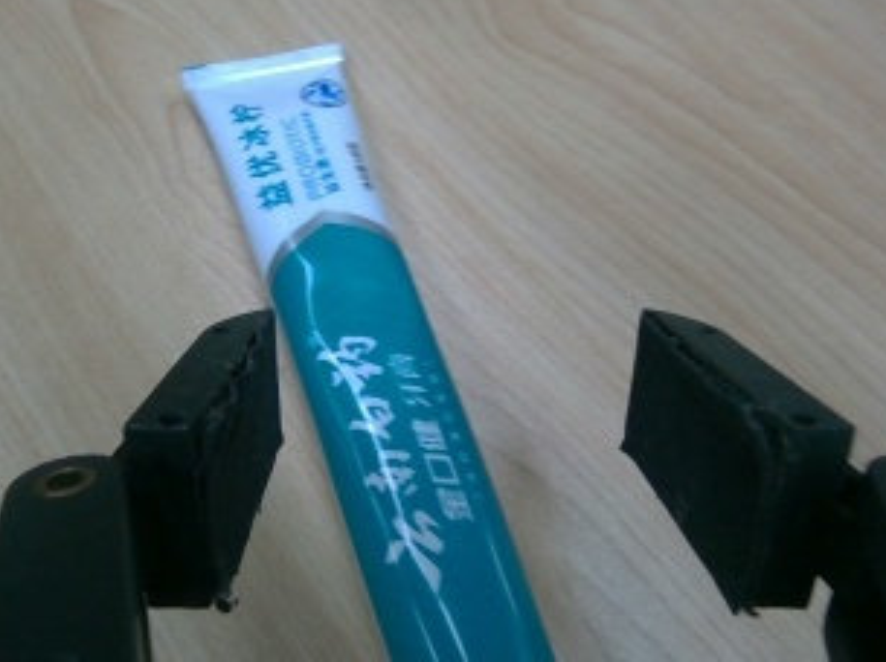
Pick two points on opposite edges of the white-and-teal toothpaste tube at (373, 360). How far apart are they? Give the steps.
Physical span ≈ 3.0 cm
Edges: (305, 385), (433, 340)
Span in the image = sqrt((433 - 305)^2 + (385 - 340)^2) = 136 px
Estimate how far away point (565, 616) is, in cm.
13.8
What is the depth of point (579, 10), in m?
0.201
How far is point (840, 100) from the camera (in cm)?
19.0
